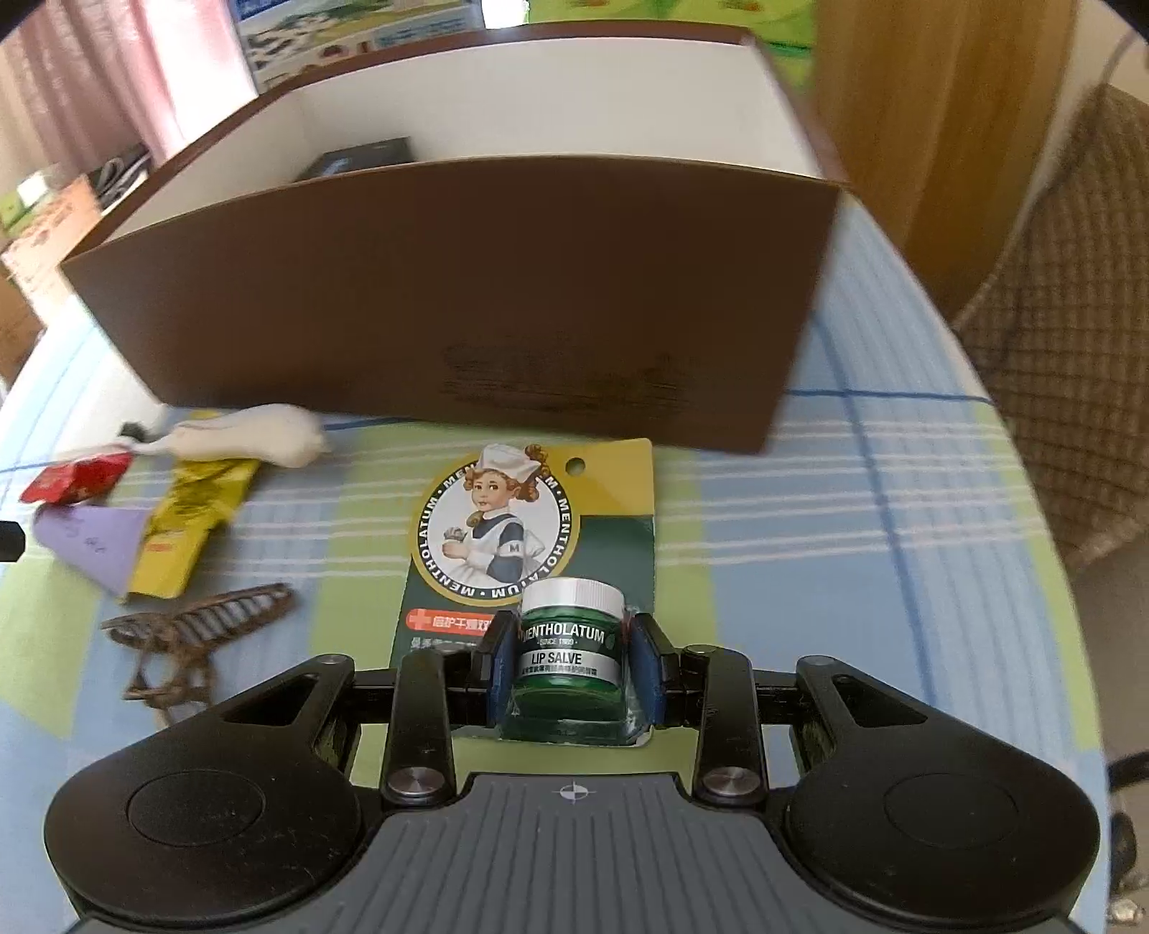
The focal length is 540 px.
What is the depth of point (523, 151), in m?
0.327
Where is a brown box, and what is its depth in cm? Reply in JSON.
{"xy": [600, 248], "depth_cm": 13.4}
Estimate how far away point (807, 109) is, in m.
0.139
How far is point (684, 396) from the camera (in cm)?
18.1
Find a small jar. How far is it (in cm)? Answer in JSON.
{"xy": [572, 657], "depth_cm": 12.3}
